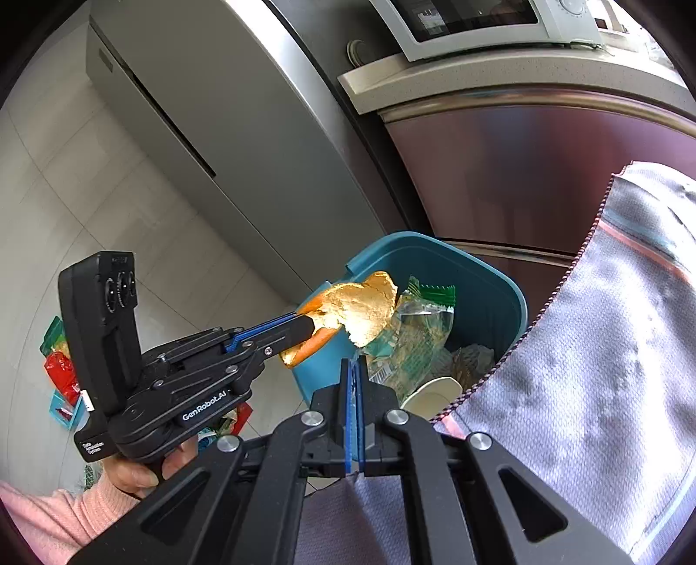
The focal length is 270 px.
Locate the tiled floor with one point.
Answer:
[29, 377]

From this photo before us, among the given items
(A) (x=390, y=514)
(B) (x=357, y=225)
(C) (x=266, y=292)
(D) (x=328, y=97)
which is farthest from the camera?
(C) (x=266, y=292)

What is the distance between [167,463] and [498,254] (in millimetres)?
611

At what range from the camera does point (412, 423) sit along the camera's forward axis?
0.246ft

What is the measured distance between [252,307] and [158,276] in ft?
1.715

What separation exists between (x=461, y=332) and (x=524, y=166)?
0.966ft

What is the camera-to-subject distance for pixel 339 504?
4.11 inches

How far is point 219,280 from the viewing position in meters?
1.186

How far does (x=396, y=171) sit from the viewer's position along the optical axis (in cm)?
52.4

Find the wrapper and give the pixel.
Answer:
[413, 339]

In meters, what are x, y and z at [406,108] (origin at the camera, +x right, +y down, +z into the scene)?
(0.095, -0.324, 0.355)

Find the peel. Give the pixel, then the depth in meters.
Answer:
[357, 309], 0.189 meters

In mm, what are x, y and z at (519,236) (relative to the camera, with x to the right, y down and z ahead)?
(340, -129, 448)

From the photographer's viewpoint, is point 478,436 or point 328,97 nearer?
point 478,436

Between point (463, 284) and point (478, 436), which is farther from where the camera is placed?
point (463, 284)

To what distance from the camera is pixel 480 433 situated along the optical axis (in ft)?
0.216

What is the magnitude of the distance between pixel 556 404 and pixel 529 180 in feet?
1.347

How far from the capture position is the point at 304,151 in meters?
0.440

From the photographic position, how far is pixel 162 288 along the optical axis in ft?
3.242

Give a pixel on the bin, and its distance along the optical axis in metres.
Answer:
[487, 278], 0.209 metres

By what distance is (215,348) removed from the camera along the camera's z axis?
181mm
